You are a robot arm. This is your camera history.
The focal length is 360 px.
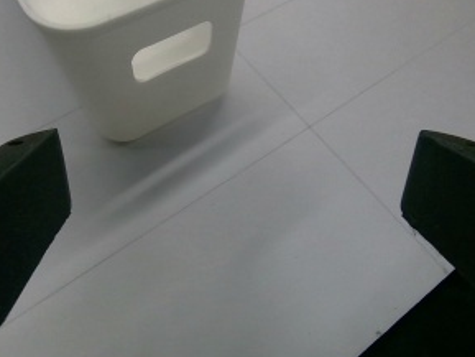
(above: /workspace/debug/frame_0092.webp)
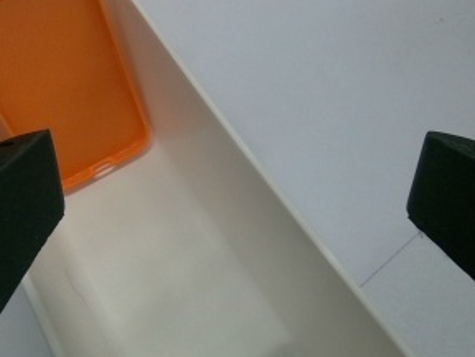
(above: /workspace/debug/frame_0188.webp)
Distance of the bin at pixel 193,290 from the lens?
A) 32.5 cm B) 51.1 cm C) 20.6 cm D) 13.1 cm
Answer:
C) 20.6 cm
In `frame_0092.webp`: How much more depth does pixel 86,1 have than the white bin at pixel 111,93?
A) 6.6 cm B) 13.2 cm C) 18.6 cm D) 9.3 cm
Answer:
D) 9.3 cm
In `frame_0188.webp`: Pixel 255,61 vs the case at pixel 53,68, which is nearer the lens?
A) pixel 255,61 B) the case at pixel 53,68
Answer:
B) the case at pixel 53,68
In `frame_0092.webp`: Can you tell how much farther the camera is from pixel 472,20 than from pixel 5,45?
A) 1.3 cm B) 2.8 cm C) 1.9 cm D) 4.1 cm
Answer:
D) 4.1 cm
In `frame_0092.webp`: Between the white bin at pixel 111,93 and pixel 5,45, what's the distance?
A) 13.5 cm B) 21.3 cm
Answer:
A) 13.5 cm
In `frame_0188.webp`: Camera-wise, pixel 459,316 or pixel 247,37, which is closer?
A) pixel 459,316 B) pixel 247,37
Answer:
A) pixel 459,316
